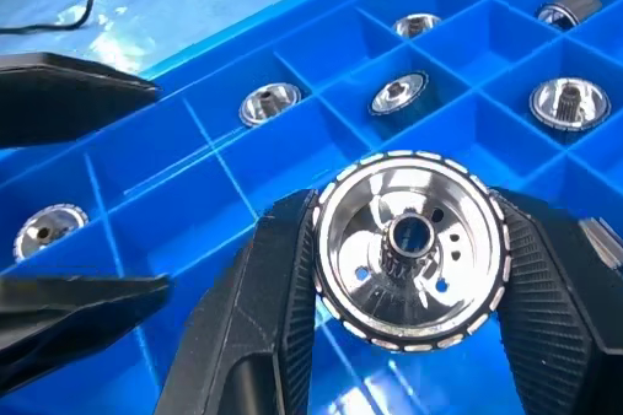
required jaw opening for the shiny roller at (408, 252) (centimeters) = 3.5
the shiny roller at (408, 252) camera depth (centimeters) = 8.9
